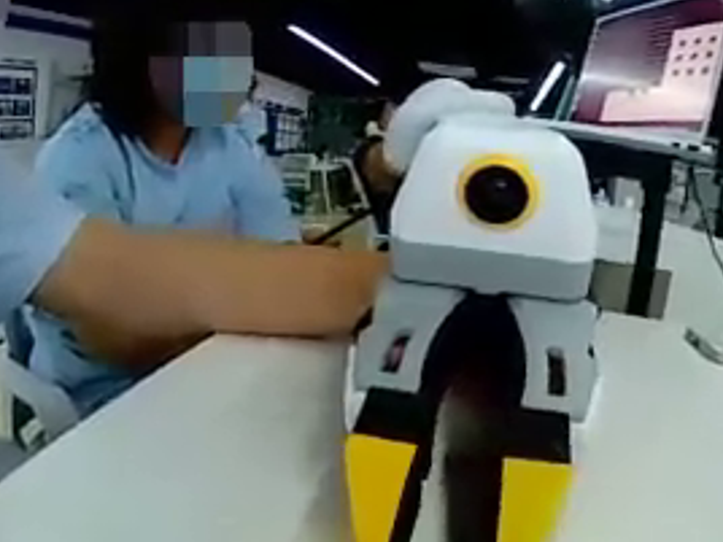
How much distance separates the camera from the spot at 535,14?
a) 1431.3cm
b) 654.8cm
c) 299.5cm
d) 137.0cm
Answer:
d
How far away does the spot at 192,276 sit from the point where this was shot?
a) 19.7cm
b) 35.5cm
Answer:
b
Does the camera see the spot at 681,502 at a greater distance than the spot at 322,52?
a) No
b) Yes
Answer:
a
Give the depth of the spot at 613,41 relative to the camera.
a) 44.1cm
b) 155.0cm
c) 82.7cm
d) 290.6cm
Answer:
c
